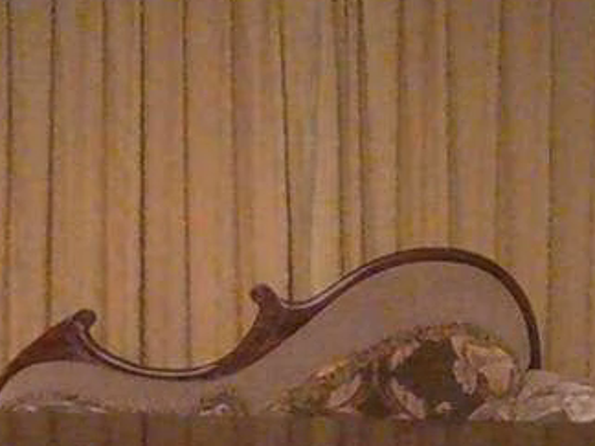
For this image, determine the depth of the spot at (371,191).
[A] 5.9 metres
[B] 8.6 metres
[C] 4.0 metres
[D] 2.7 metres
[D]
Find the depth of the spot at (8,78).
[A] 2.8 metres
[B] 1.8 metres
[A]
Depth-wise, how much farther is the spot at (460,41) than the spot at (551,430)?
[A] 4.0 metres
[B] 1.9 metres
[B]
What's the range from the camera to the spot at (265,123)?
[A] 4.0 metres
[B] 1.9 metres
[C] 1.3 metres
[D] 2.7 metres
[D]
